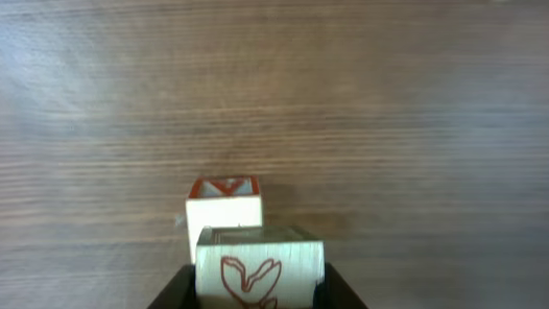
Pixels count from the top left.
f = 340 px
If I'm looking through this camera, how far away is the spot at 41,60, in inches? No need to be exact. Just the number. 6
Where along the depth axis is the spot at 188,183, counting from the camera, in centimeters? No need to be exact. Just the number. 16
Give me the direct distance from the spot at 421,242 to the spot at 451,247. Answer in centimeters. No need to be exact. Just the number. 2
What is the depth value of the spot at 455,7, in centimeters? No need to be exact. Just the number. 16
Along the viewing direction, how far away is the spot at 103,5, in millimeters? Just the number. 141
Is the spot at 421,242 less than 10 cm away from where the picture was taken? no
